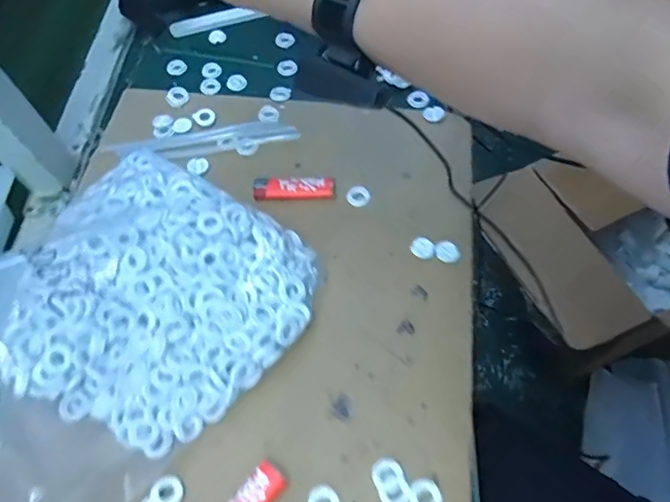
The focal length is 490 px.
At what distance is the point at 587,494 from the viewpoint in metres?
0.518

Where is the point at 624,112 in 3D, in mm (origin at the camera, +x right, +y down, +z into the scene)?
(155, -74, 257)

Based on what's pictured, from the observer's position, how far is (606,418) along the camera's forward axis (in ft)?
3.432

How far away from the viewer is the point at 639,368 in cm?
106.8

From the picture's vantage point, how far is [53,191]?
1.708ft

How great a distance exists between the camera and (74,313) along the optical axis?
42.0 cm

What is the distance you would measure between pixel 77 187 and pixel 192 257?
0.200m

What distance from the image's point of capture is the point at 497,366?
3.703ft

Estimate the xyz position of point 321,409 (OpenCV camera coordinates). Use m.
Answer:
(-0.011, 0.131, 0.404)

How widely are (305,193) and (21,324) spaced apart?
276mm

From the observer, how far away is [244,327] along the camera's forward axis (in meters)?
0.395

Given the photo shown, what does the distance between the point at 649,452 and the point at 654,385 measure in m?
0.140

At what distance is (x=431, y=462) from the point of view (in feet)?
1.235

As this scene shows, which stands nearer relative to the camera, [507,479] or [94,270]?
[94,270]

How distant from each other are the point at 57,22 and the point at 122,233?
467mm

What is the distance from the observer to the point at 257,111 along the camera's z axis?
563 mm

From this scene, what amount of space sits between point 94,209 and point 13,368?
14.8 cm

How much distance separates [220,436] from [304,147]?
299 mm

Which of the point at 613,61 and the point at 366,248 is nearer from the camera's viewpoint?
the point at 613,61

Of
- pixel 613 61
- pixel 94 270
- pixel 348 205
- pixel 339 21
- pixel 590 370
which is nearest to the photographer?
pixel 613 61

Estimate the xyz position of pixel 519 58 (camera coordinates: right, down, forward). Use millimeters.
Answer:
(110, -114, 288)

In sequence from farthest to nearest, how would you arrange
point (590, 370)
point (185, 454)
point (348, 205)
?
point (590, 370)
point (348, 205)
point (185, 454)

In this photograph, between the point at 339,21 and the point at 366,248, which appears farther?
the point at 366,248
